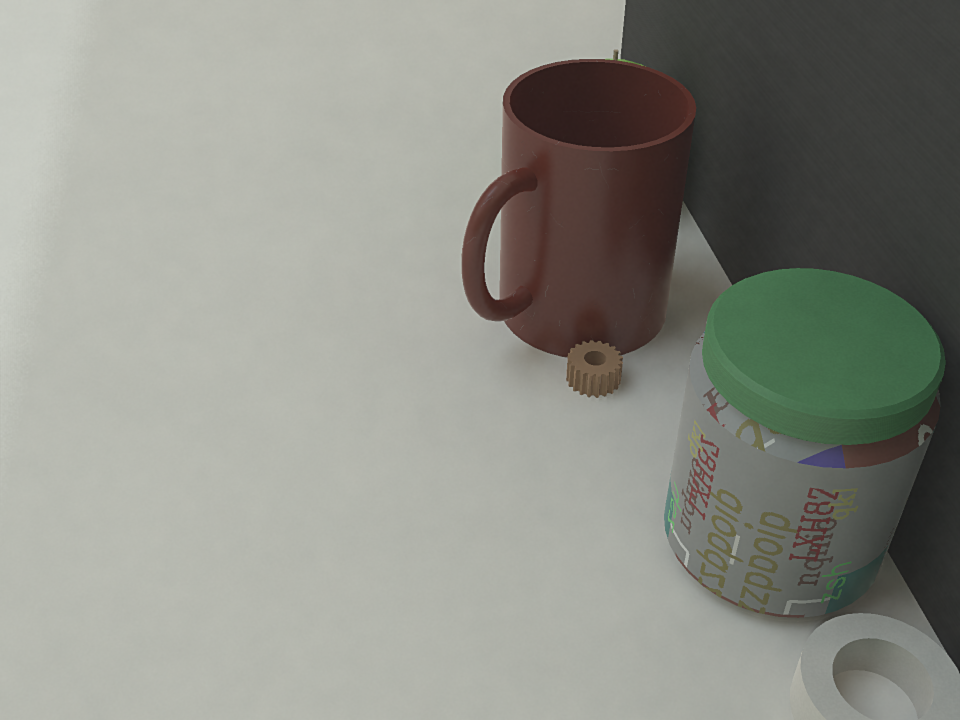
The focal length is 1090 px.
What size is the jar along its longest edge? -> I make the jar about 12.4 centimetres.
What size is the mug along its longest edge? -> I make the mug about 13.5 centimetres.
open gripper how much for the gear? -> 2.4 centimetres, roughly.
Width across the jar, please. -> Somewhere near 7.9 centimetres.
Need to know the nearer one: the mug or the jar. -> Going with the jar.
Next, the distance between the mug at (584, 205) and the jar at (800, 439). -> Roughly 15.2 centimetres in a straight line.
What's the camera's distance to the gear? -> It's 47.9 centimetres away.
